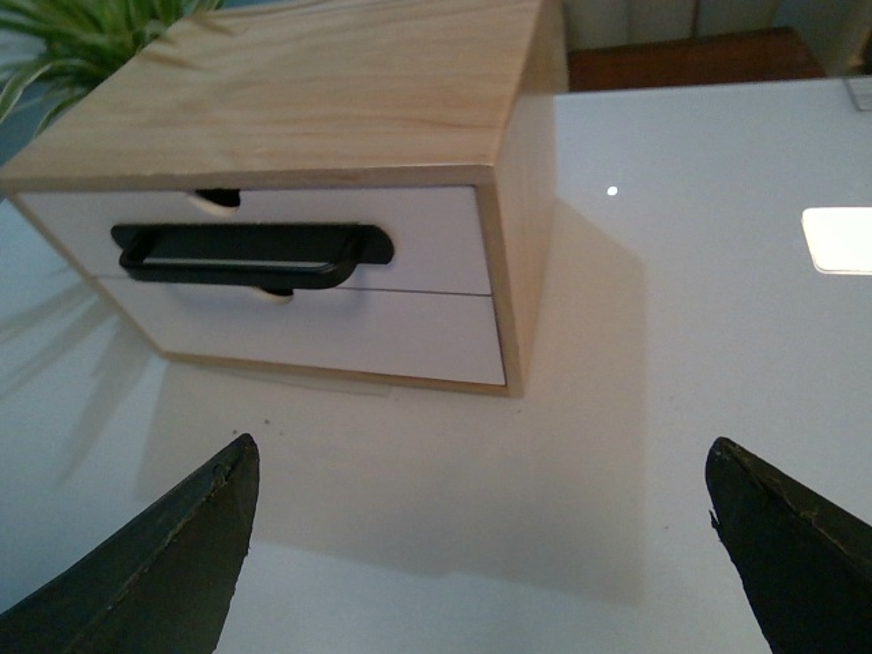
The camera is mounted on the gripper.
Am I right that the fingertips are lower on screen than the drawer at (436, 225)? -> yes
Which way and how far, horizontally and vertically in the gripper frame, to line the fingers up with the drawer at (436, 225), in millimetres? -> 9 millimeters to the left and 28 millimeters down
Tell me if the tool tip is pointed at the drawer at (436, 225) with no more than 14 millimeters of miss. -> no
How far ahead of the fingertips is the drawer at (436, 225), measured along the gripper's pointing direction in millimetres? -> 211 millimeters
